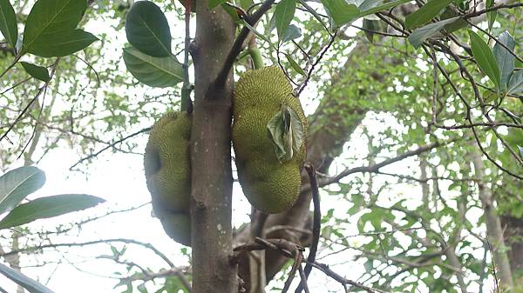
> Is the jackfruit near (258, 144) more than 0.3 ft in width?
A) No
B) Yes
B
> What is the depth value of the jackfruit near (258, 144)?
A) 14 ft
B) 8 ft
B
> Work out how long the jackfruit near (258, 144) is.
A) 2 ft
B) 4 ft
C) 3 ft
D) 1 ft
D
